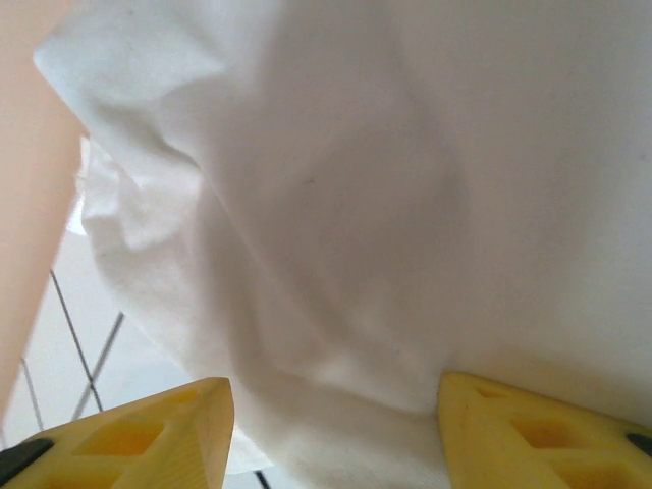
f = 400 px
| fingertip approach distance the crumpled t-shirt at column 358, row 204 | 4.1cm |
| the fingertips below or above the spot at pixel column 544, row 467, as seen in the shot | above |
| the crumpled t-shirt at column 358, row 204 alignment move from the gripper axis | 0.7cm right / 3.2cm up |
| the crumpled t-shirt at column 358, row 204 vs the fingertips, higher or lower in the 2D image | higher |
